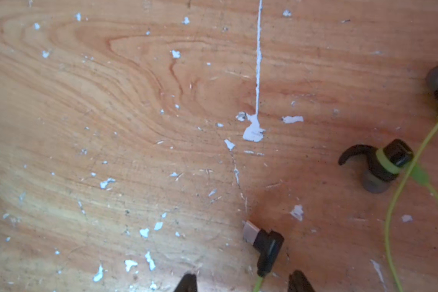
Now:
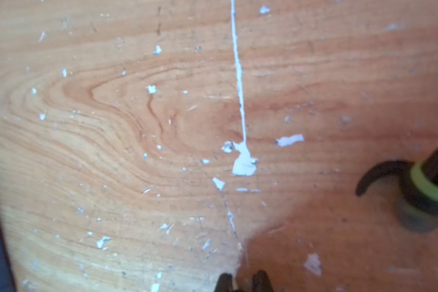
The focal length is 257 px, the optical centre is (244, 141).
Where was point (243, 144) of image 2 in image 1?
[254, 116]
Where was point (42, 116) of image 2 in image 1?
[45, 54]
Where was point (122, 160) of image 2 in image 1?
[137, 112]
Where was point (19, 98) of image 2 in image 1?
[15, 29]
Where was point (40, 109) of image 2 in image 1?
[43, 46]
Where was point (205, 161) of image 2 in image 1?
[219, 125]
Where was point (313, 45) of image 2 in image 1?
[320, 51]
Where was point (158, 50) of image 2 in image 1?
[186, 21]
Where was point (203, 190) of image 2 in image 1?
[215, 148]
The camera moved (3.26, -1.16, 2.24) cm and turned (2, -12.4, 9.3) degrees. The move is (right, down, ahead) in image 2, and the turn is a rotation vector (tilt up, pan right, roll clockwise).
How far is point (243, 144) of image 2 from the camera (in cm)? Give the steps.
In image 1: (254, 116)
Lens distortion: small
Without the rotation = (254, 116) rotated by (-2, 12.4, -9.3) degrees = (307, 118)
Shift in x = 307 - 243 = 64 px
Pixels from centre = 307 - 244 = 63 px
Depth = (focal length · move right - pixels from centre · move ahead) / shift = (257 · 3.26 - 63 · 2.24) / 64 = (837.82 - 141.12) / 64 = 696.7 / 64 = 10.9 cm
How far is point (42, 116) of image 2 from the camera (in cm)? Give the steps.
In image 1: (45, 54)
Lens distortion: small, but non-square pixels can throw off triangulation
Estimated depth ≈ 15.3 cm
